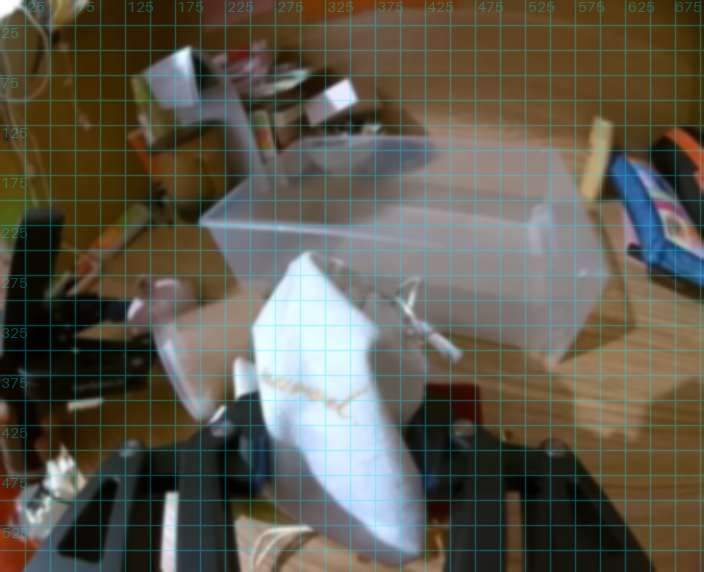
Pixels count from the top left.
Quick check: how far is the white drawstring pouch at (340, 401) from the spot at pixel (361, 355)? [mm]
Estimated: 13 millimetres.
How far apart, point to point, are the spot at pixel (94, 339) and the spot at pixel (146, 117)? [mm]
322 millimetres or so.
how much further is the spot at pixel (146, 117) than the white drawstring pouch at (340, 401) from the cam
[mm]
Roughly 229 millimetres farther from the camera.
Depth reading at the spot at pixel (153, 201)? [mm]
About 424 millimetres from the camera.
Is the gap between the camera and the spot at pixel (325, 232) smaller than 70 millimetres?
No
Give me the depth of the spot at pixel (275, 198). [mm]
The spot at pixel (275, 198) sits about 271 millimetres away.
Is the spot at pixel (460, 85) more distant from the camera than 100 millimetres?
Yes
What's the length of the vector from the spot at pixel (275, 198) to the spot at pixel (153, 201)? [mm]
Straight line: 298 millimetres.
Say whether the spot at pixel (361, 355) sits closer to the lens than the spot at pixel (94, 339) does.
Yes
